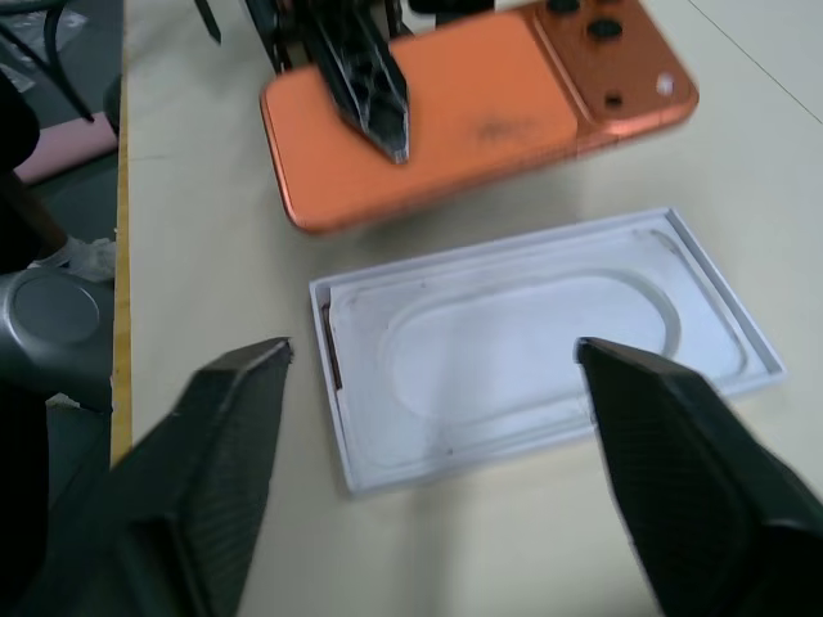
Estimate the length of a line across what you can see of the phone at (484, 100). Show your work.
Actual size ≈ 15.2 cm
Edge pixels: (274, 163), (667, 46)
Size in pixels = √((667 − 274)² + (163 − 46)²) = 410 px
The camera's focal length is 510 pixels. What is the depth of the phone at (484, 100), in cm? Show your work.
Depth = focal length × actual size / size in pixels = 510 × 15.2 / 410 = 18.9 cm
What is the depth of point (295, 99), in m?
0.18
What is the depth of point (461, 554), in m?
0.18
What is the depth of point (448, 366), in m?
0.22
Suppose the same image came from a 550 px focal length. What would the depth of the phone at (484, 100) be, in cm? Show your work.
Depth = focal length × actual size / size in pixels = 550 × 15.2 / 410 = 20.4 cm
